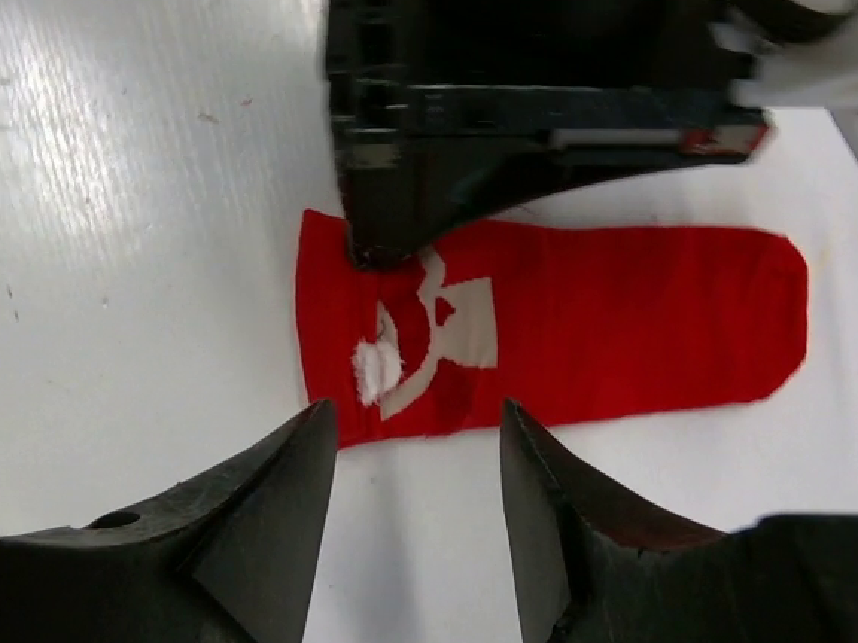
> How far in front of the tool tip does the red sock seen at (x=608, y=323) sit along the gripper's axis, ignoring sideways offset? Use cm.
8.3
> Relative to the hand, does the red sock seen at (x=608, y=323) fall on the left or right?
right
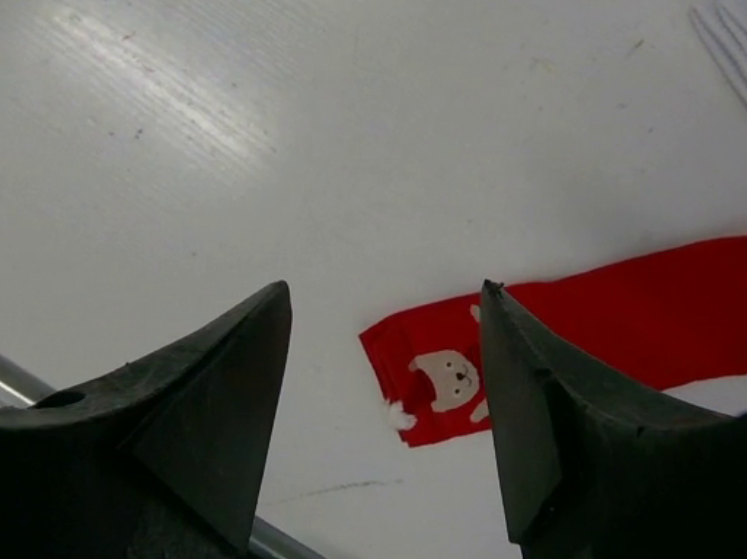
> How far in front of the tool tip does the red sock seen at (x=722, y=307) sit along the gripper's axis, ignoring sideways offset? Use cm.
8.6
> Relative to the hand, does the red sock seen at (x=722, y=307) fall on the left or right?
right
